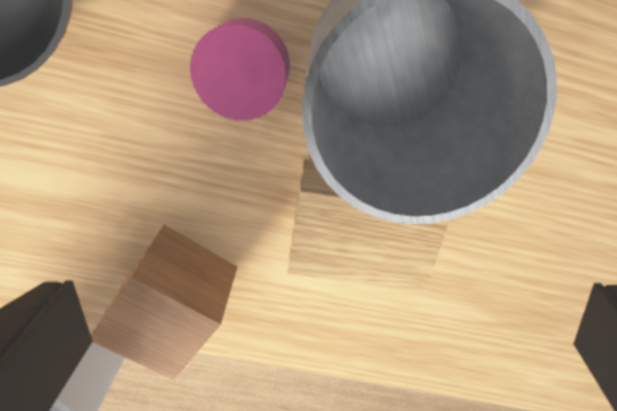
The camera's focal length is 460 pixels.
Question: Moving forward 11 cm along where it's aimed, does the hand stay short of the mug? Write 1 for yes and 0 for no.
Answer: 1

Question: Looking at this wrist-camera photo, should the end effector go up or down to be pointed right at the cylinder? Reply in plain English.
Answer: To aim directly at the cylinder, the end effector must shift, in its own camera frame, up.

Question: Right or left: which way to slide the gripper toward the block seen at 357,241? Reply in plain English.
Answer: In this image, the block seen at 357,241 sits on the gripper's right.

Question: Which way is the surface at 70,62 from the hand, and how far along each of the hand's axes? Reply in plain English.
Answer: The arm brings its fingertips to the surface at 70,62 by translating the gripper 13.8 cm left, 1.0 cm up and 17.7 cm forward.

